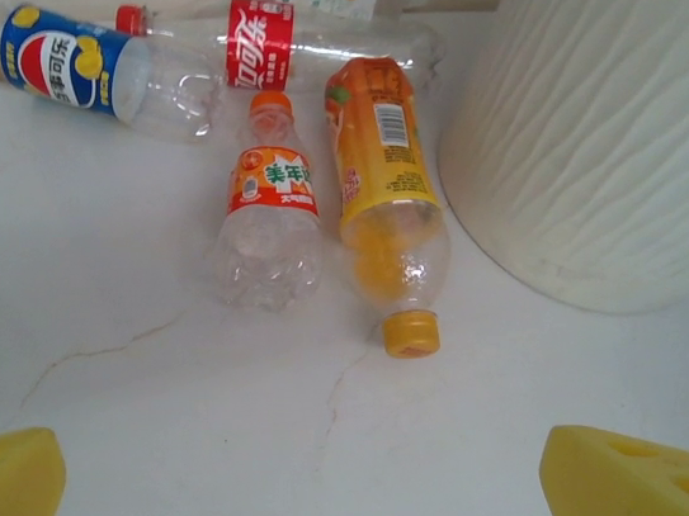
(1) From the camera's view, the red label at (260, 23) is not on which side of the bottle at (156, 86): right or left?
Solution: Left
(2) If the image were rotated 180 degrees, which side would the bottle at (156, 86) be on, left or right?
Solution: Right
